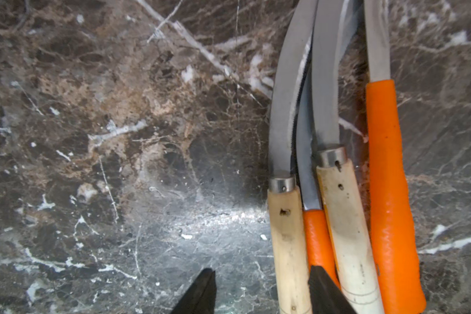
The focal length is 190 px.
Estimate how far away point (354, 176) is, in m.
0.11
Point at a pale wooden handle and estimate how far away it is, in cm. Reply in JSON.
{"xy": [284, 203], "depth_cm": 11.6}
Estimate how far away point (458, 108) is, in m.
0.12
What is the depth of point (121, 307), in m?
0.16
